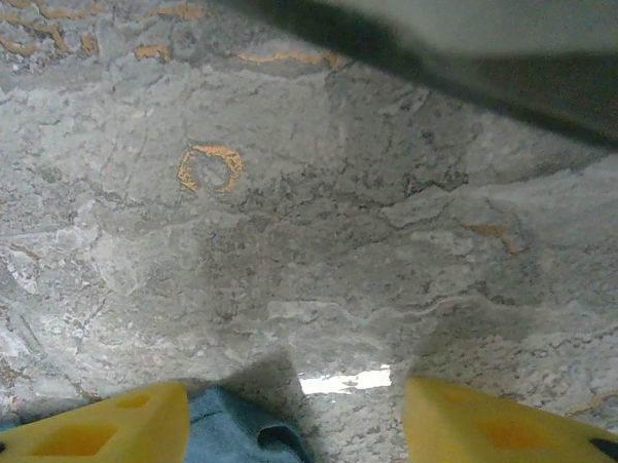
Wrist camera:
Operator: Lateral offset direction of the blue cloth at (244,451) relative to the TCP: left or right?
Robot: I'm going with left.
